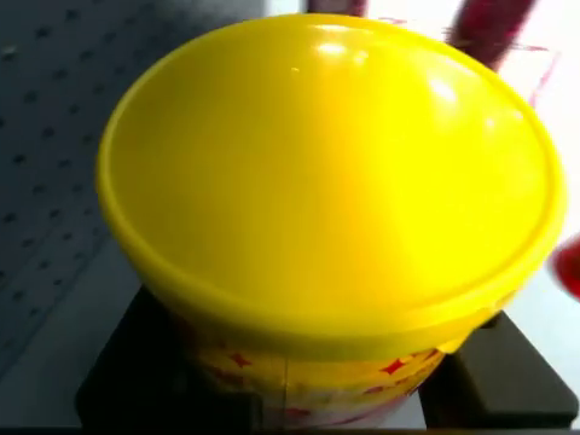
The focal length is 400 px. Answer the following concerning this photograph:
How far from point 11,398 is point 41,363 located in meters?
0.025

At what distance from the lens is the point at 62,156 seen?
10.20 inches

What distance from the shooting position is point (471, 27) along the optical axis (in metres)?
0.347

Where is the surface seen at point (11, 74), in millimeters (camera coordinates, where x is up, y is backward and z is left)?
(78, -209, 152)

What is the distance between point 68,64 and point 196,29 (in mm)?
180

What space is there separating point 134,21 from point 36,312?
0.226 meters

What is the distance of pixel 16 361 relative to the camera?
0.253m

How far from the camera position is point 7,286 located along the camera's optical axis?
0.775ft

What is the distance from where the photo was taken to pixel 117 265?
1.005 feet

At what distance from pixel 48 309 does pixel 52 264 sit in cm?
3.4

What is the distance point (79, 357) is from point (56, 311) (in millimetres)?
43

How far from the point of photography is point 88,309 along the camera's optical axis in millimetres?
279

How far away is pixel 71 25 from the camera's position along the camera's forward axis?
0.793ft

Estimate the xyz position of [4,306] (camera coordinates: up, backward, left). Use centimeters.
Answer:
(-5.5, -23.6, 17.8)

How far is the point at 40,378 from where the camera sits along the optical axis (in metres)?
0.247

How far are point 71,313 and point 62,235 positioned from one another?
57mm

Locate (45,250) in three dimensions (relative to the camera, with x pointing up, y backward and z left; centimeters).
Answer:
(-2.3, -26.1, 16.7)

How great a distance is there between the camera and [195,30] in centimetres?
39.4
